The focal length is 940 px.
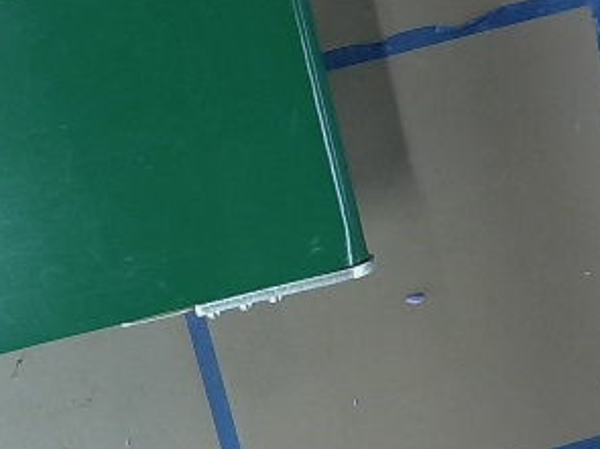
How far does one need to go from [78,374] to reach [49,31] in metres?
0.190

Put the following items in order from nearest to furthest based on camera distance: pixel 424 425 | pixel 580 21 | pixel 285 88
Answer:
pixel 285 88 → pixel 580 21 → pixel 424 425

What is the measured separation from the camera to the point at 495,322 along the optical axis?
1.651 ft

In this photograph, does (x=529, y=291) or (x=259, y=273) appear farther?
(x=529, y=291)

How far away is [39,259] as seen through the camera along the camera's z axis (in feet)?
1.336

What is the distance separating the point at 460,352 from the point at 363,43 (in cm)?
17.2

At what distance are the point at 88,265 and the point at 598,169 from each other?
264mm

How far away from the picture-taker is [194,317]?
0.492 metres

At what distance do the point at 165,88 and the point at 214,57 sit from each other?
0.024 metres

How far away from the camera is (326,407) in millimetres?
507

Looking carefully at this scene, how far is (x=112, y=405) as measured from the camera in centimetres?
49.8

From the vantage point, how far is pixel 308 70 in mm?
400

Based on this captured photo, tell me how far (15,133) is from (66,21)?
5.2 centimetres

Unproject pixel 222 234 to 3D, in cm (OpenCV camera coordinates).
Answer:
(-3.4, 0.4, 40.9)

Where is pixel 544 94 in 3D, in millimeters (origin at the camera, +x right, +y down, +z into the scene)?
(125, -67, 479)

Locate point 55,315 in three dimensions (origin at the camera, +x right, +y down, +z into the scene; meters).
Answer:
(-0.106, 0.039, 0.411)

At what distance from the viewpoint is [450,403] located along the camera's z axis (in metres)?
0.511

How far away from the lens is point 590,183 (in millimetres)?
491

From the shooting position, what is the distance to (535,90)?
0.478 meters

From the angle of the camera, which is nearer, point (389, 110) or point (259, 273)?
point (259, 273)

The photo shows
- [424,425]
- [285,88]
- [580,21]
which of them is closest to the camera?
[285,88]

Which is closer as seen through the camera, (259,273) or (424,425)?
(259,273)
